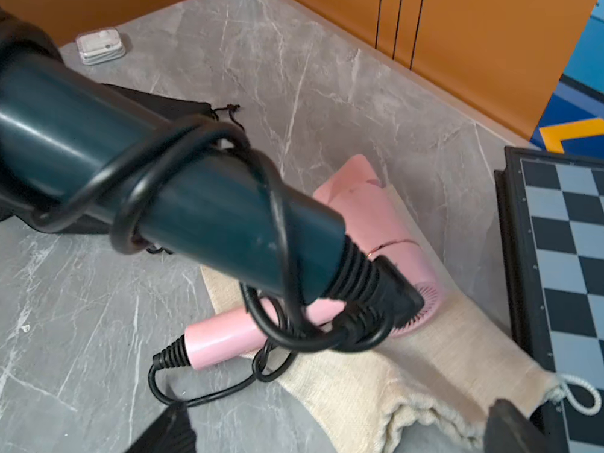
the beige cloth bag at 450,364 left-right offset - right 87 mm
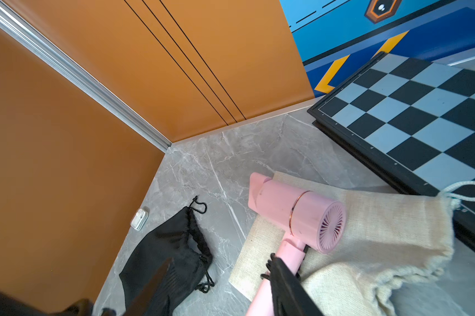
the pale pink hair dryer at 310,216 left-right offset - right 108 mm
